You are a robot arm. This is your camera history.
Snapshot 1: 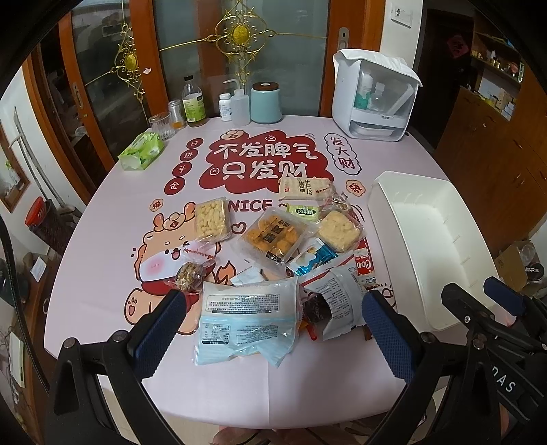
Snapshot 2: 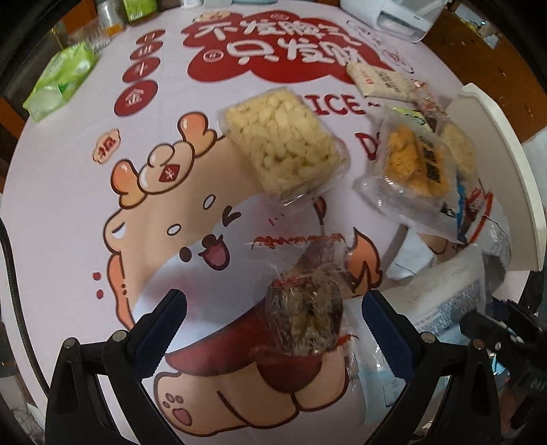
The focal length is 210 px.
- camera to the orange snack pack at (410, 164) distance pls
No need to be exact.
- 13 centimetres
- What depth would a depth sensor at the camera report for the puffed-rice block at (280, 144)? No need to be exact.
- 13 centimetres
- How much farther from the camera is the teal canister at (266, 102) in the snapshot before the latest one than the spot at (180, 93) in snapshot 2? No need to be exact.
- 42 centimetres
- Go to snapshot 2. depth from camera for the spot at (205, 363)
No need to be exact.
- 12 centimetres
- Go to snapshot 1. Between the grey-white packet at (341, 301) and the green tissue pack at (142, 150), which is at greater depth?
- The green tissue pack
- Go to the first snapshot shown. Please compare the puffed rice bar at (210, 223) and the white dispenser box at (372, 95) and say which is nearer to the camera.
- The puffed rice bar
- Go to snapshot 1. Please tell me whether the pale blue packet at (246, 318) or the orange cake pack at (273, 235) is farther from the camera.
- The orange cake pack
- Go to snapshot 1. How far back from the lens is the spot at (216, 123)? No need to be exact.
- 67 centimetres
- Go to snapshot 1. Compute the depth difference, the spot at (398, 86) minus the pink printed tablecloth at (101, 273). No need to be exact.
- 13 centimetres
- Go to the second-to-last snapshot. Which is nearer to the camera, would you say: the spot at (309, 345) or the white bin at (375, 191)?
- The spot at (309, 345)
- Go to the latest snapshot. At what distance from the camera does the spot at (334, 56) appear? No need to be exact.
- 21 centimetres
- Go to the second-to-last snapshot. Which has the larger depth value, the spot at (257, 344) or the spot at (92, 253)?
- The spot at (92, 253)
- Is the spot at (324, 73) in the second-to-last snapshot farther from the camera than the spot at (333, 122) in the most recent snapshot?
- Yes
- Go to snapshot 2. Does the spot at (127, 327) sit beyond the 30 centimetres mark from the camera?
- No
